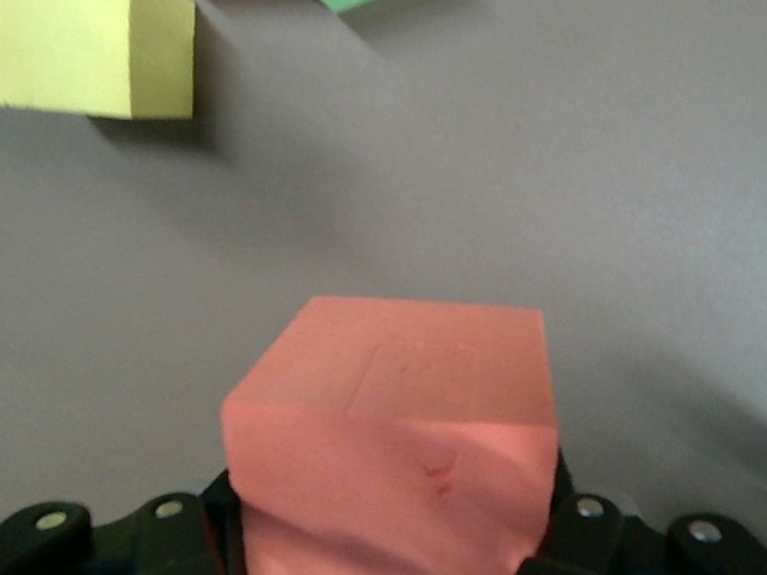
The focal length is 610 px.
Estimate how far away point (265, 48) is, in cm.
32.1
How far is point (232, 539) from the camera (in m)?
0.096
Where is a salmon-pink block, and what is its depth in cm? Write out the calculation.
Location: (391, 430)
Edge pixels: (227, 452), (556, 452)
Size in pixels = 556 − 227 = 329 px
True size ≈ 6.2 cm
Distance from the camera = focal length × true size ÷ size in pixels = 610 × 6.2 ÷ 329 = 11.5 cm
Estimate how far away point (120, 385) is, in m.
0.362
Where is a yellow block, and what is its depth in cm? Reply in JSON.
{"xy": [98, 44], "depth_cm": 26.5}
